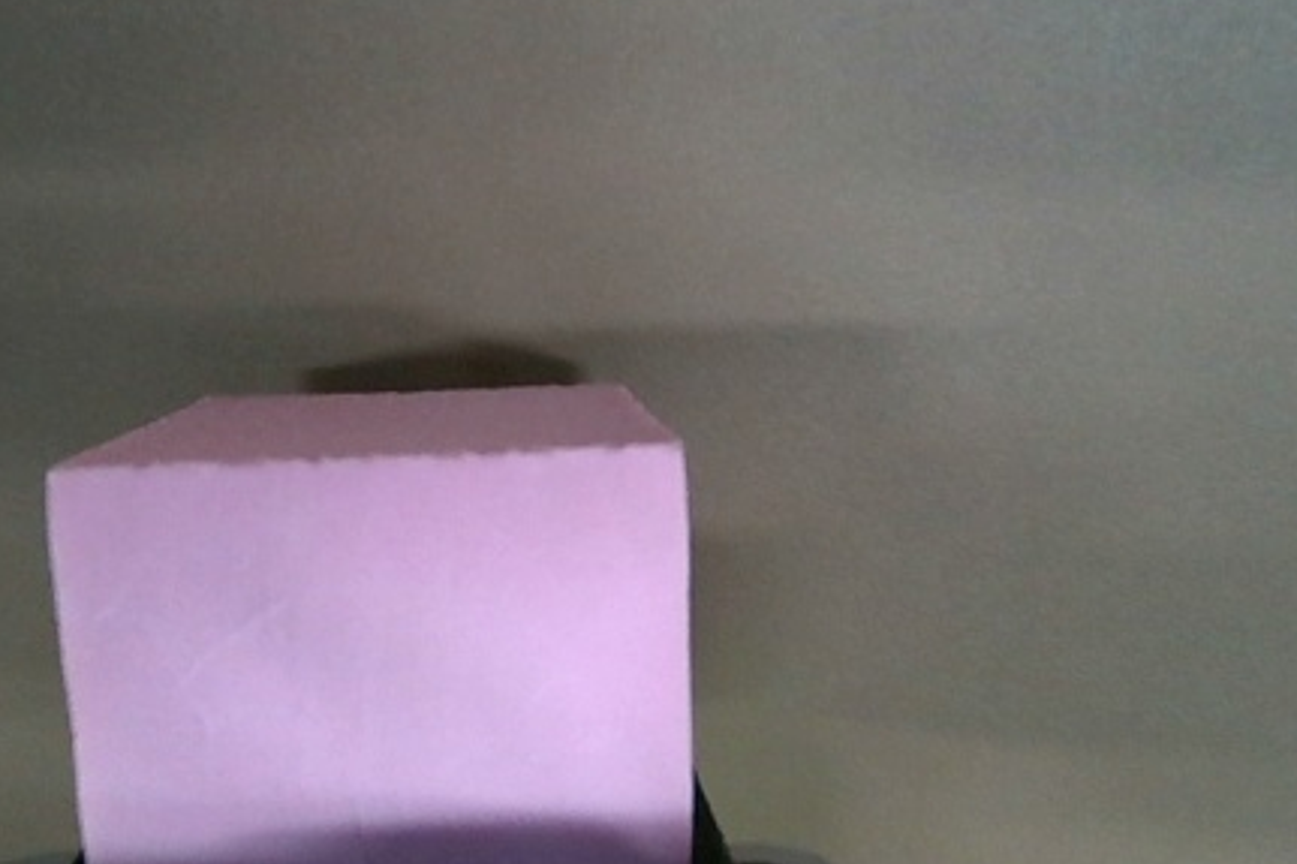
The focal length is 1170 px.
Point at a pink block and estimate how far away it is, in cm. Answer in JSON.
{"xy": [377, 627], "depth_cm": 11.1}
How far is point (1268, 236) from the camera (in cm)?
15.8
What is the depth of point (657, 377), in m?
0.175
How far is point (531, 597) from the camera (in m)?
0.111
